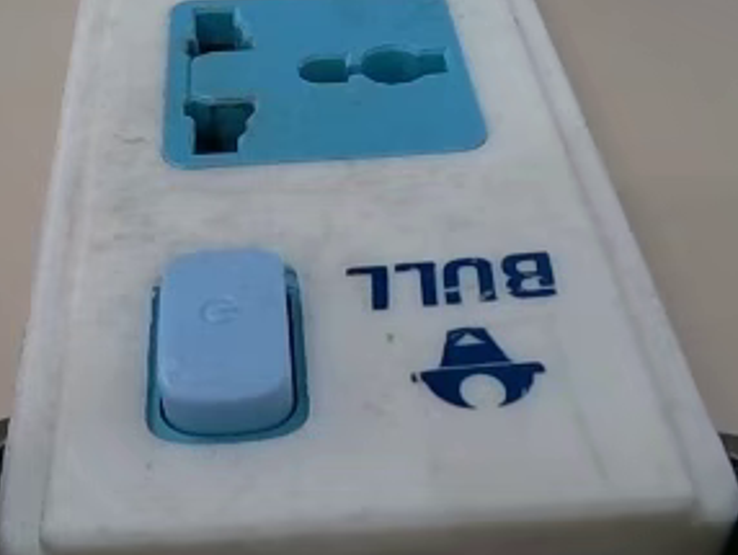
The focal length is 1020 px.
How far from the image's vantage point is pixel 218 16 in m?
0.12

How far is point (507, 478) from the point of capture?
7.4cm

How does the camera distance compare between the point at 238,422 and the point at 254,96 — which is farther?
the point at 254,96

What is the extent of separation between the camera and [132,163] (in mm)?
100

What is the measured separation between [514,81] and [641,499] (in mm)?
53

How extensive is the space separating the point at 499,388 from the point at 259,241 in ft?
0.09

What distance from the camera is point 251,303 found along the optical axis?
0.08 metres

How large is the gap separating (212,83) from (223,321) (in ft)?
0.13

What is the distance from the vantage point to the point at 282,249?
0.300 feet

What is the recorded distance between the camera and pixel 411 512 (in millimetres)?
72

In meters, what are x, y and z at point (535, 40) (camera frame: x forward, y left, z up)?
(0.119, -0.018, 0.026)

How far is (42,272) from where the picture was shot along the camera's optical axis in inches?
3.52

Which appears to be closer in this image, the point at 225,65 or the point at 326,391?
the point at 326,391

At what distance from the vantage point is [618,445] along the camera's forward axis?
77 mm

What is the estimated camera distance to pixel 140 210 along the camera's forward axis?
95mm

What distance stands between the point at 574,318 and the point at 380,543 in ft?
0.09

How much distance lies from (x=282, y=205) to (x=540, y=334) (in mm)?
27

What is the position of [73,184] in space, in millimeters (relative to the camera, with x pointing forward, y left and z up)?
(98, 29, 9)

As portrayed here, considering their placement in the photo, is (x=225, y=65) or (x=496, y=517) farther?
(x=225, y=65)

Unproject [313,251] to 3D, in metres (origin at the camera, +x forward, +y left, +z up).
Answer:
(0.091, 0.005, 0.002)

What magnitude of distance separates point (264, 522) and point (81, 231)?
0.04 meters
